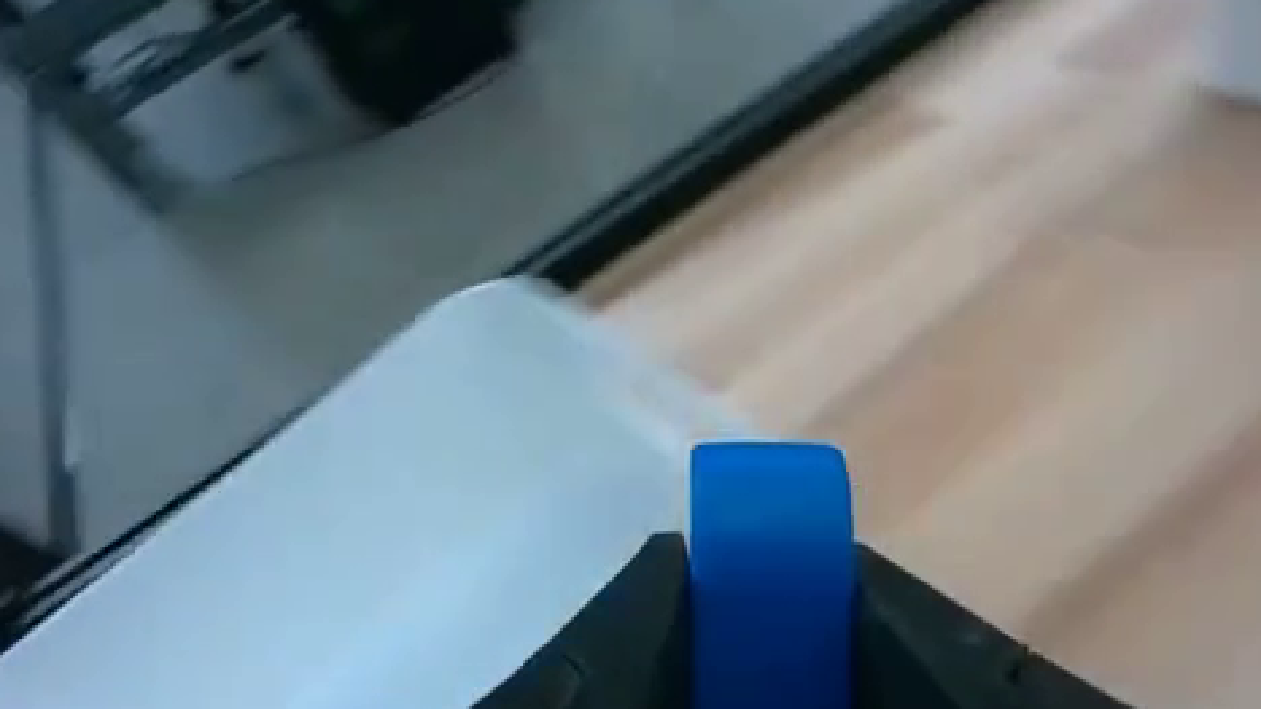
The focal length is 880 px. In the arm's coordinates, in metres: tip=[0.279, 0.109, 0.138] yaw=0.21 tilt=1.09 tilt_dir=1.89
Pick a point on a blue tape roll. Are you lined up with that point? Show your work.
Blue tape roll: pixel (771, 605)
Where the gripper would land if lowered vertically: (761, 578)
Gap right in the picture ≈ 0.002 m
Gap up in the picture ≈ -0.013 m
Picture right, in the arm's axes = (cos(yaw), sin(yaw)) = (cos(0.21), sin(0.21)) = (0.978, 0.208)
Picture up, in the arm's axes = (-sin(yaw), cos(yaw)) = (-0.208, 0.978)
Move = gap right × picture right + gap up × picture up = 0.002 × (0.978, 0.208) + (-0.013) × (-0.208, 0.978) = (0.005, -0.012) m
New position = tip + move = (0.279, 0.109) + (0.005, -0.012) = (0.284, 0.097) m
Length of the move = √(0.005² + (-0.012)²) = 0.013 m
Lined up (within 0.02 m)? 0.013 < 0.02, so yes
